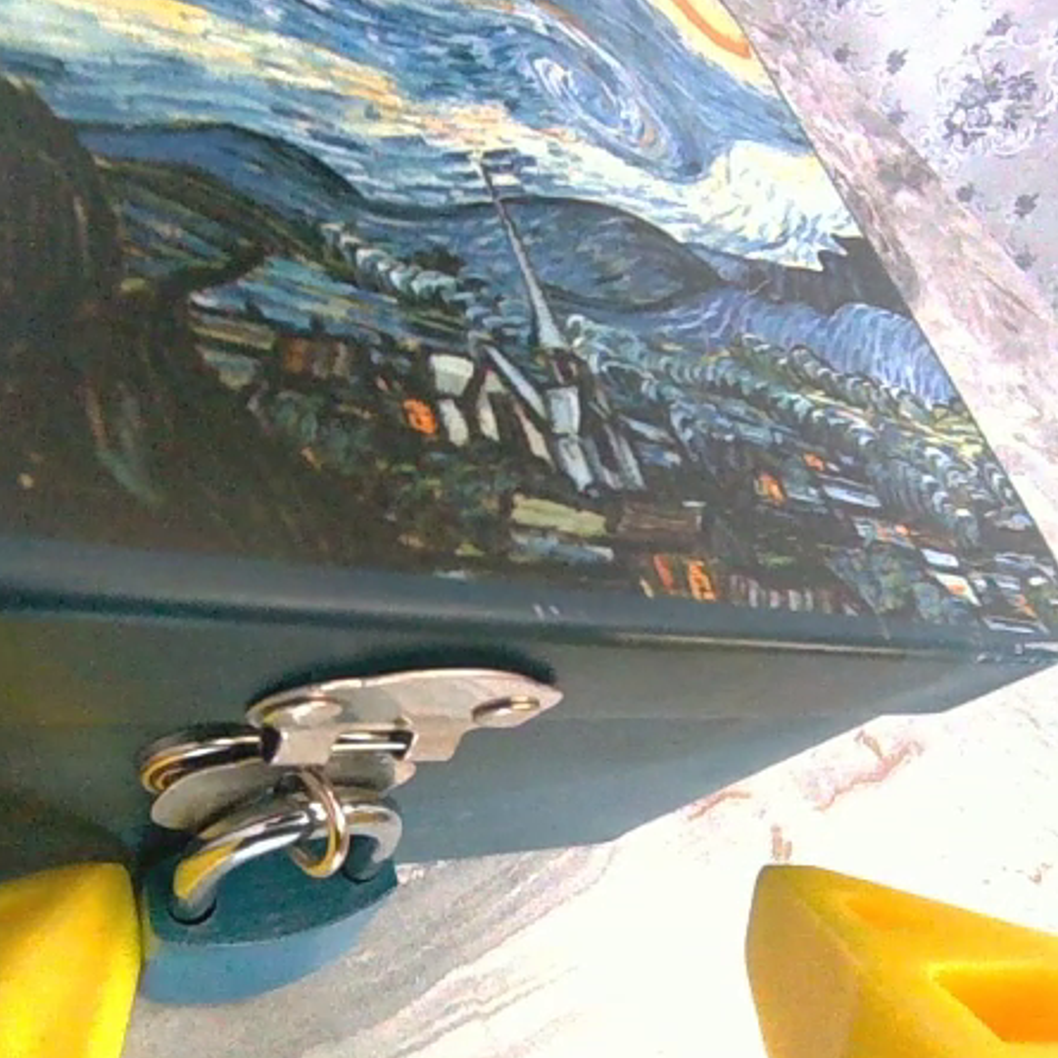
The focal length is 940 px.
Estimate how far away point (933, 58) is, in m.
0.545
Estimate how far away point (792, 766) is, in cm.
18.4
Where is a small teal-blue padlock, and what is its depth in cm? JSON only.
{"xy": [250, 909], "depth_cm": 9.0}
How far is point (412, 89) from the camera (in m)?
0.093
